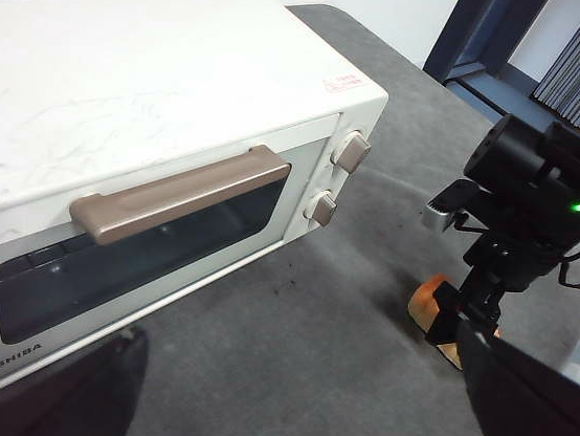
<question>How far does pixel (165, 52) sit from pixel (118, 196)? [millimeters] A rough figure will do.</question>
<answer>around 135 mm</answer>
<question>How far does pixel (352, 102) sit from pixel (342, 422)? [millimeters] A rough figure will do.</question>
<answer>around 273 mm</answer>
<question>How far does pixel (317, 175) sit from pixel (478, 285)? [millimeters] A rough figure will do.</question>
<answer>around 176 mm</answer>
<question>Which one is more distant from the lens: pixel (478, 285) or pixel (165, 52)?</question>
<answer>pixel (478, 285)</answer>
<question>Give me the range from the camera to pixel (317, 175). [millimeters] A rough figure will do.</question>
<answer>around 432 mm</answer>
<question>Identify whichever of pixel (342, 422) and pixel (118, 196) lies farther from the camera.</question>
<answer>pixel (342, 422)</answer>
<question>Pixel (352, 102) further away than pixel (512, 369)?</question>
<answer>yes</answer>
